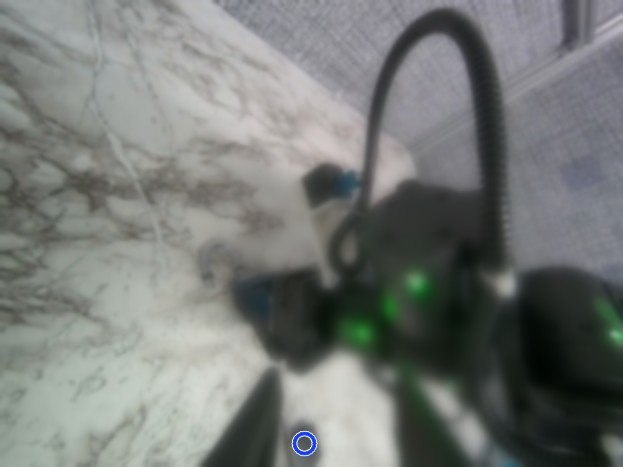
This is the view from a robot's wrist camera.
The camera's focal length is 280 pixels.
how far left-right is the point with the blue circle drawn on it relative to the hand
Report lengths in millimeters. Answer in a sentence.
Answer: Measured left/right from the fingertips, the point with the blue circle drawn on it sits 29 millimeters left.
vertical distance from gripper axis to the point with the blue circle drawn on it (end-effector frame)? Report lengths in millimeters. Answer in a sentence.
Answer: Aligning the fingers with the point with the blue circle drawn on it, as seen in the wrist camera, takes a vertical move of 207 millimeters down.
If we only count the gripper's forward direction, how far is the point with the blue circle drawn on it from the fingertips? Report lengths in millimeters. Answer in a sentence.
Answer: Depth-wise, along the approach, the point with the blue circle drawn on it lies in front of the fingers by 90 millimeters.
